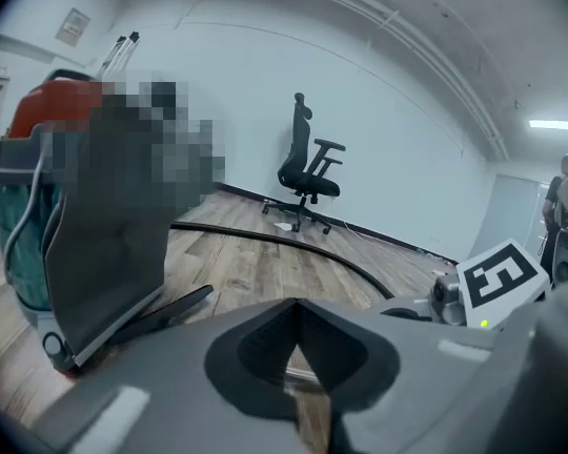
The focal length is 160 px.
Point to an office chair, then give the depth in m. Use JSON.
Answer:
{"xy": [309, 170], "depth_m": 1.172}

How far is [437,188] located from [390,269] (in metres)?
2.160

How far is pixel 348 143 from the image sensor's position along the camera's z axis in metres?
1.709

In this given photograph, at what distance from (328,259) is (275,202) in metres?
1.114

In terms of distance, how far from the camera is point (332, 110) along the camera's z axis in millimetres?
1571

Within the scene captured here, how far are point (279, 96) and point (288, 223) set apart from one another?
57.60 inches

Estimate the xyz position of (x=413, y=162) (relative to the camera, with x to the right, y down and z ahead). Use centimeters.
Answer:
(190.1, -94.5, 180.6)

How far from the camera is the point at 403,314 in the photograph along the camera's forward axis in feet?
0.453

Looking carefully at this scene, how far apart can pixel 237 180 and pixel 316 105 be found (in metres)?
1.288

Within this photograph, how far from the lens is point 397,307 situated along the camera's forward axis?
0.147 m

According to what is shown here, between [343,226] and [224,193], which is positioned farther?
[343,226]

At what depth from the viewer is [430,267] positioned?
1549mm

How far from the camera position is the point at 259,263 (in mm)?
686

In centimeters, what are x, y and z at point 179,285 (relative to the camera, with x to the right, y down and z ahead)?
(-31.4, 17.6, 42.1)

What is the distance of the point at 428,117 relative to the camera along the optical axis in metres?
1.572

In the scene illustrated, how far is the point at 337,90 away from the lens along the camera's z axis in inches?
58.43

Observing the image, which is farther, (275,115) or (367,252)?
(275,115)

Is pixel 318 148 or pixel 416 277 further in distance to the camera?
pixel 318 148
